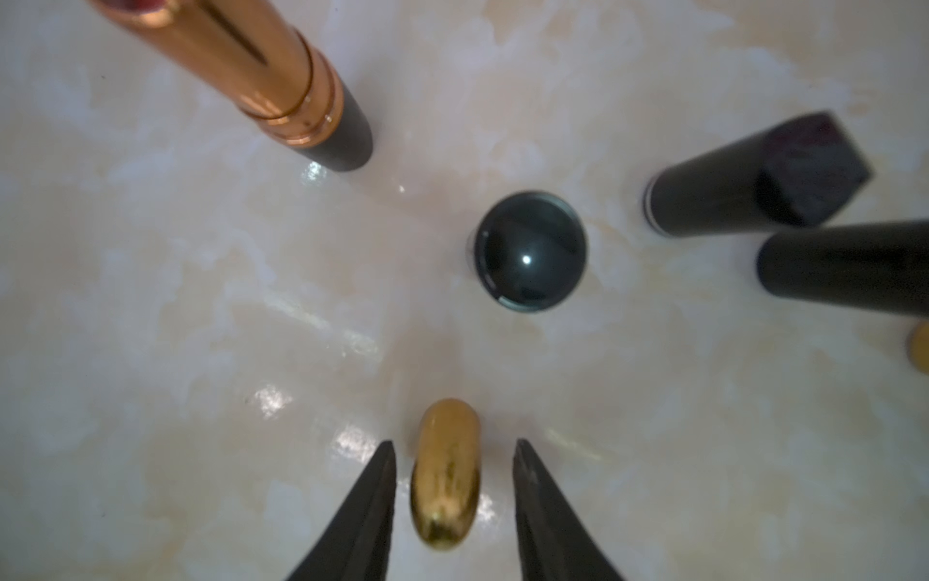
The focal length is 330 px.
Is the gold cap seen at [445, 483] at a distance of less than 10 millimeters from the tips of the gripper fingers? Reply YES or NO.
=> NO.
